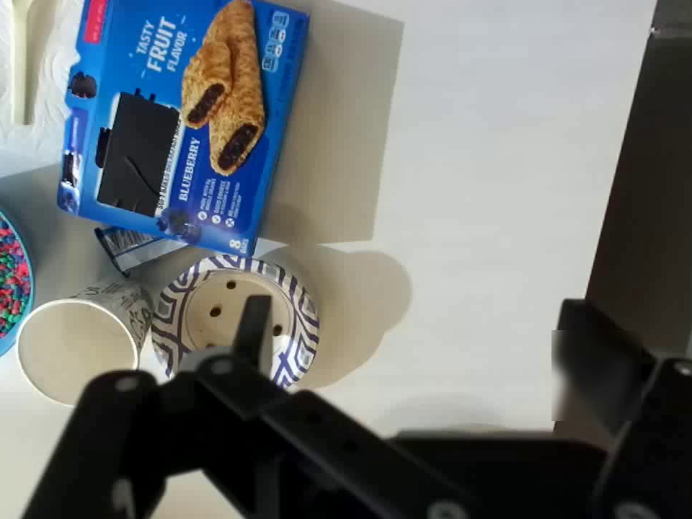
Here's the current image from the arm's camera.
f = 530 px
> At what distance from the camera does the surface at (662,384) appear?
It's roughly 11.2cm from the lens.
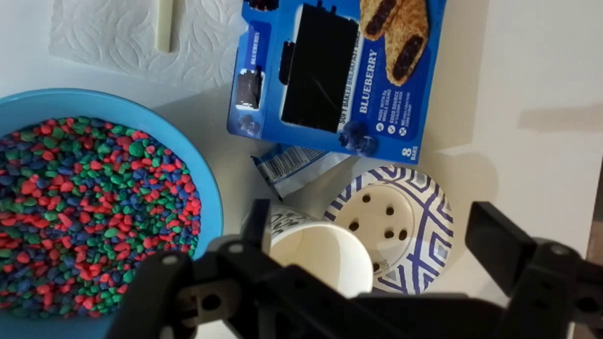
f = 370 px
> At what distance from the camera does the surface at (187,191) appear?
It's roughly 27.2cm from the lens.
